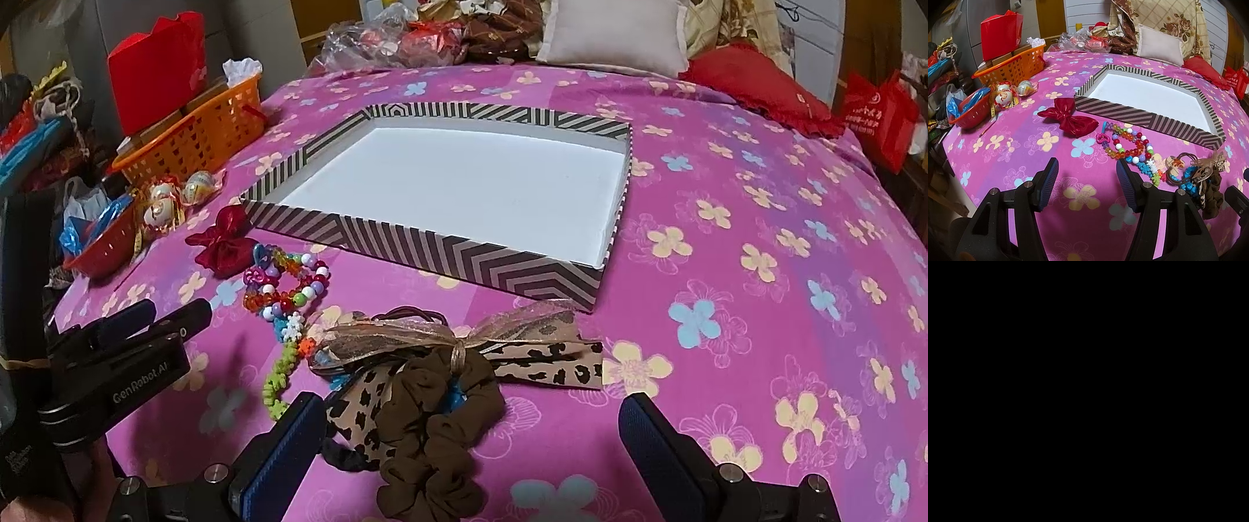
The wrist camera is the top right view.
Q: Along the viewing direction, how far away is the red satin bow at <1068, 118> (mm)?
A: ~207 mm.
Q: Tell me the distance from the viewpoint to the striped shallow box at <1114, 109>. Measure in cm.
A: ~20.8 cm.
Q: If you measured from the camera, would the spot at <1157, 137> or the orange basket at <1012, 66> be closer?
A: The spot at <1157, 137>.
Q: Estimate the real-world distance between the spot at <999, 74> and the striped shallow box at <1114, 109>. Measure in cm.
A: ~36.1 cm.
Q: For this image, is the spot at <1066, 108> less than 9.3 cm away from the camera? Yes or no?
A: No.
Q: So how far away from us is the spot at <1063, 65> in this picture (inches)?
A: ~19.7 in.
